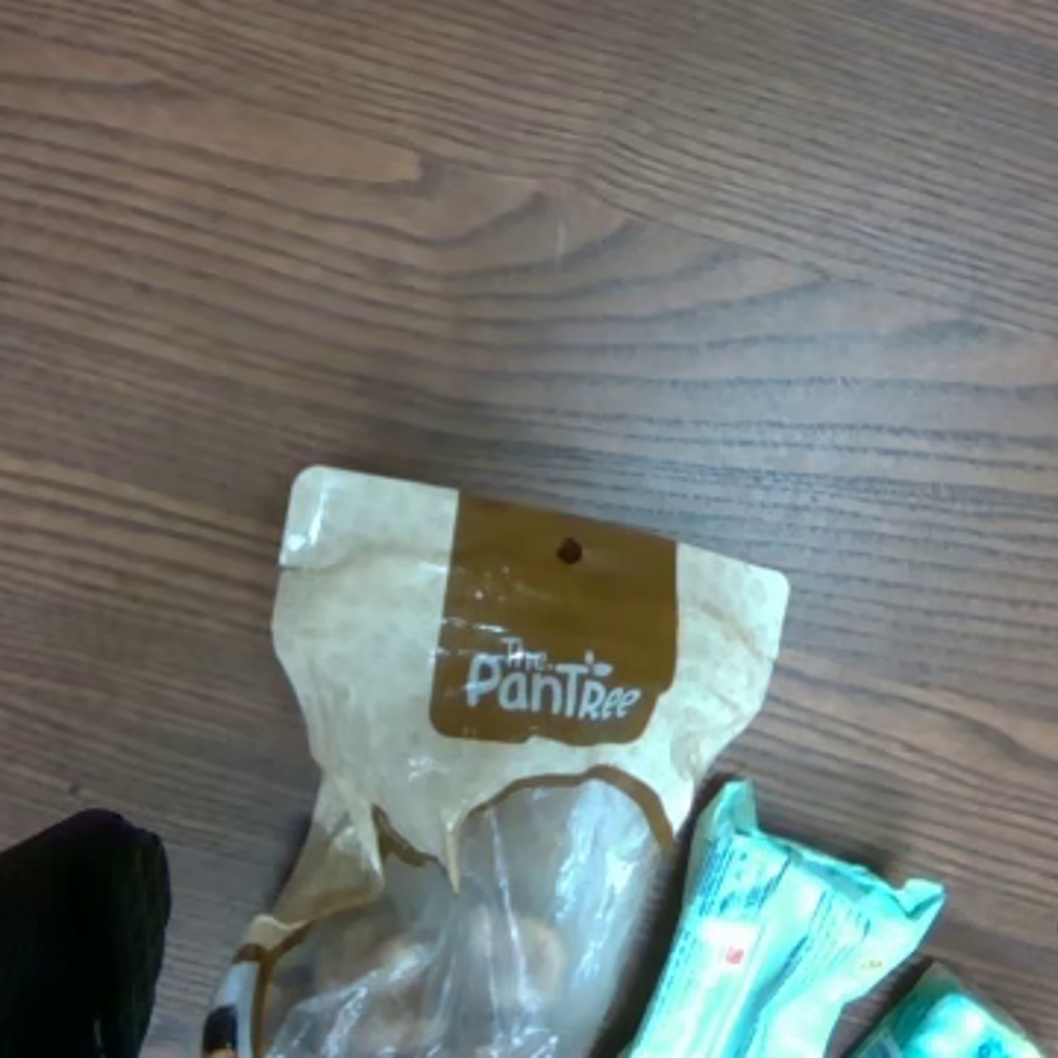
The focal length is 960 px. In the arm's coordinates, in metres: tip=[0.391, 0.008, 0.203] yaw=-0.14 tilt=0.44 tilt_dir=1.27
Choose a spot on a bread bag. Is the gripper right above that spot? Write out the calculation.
Bread bag: at (530, 677)
Going straight down, the gripper lands at: (557, 647)
Error right in the image ~ -0.007 m
Error up in the image ~ -0.007 m
Image right, in the arm's axes = (cos(yaw), sin(yaw)) = (cos(-0.14), sin(-0.14)) = (0.990, -0.140)
Image up, in the arm's axes = (-sin(yaw), cos(yaw)) = (0.140, 0.990)
Move = error right * image right + error up * image up = -0.007 * (0.990, -0.140) + (-0.007) * (0.140, 0.990) = (-0.008, -0.006) m
Goal = tip + move = (0.391, 0.008) + (-0.008, -0.006) = (0.383, 0.002) m
Distance to move = sqrt((-0.008)**2 + (-0.006)**2) = 0.010 m
Lined up (within 0.02 m)? 0.010 < 0.02, so yes
